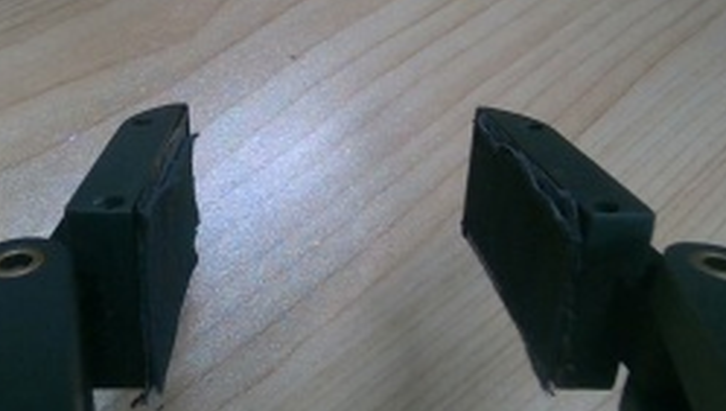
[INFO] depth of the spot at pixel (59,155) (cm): 11.6
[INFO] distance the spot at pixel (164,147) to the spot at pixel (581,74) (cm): 11.4
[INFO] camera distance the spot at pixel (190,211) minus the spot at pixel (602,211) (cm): 2.5
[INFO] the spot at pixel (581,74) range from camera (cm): 16.3
